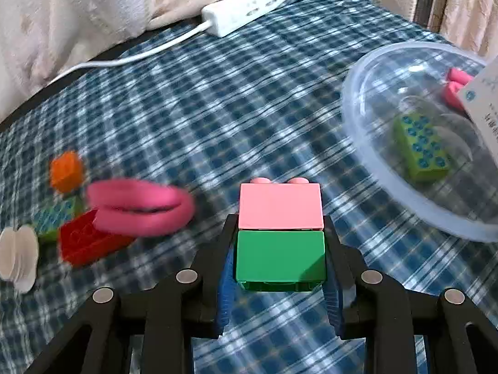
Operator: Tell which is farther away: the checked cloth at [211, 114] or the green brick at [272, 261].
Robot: checked cloth
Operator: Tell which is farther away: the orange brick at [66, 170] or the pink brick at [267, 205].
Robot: orange brick
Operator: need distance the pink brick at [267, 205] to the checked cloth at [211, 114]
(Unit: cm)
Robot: 17.9
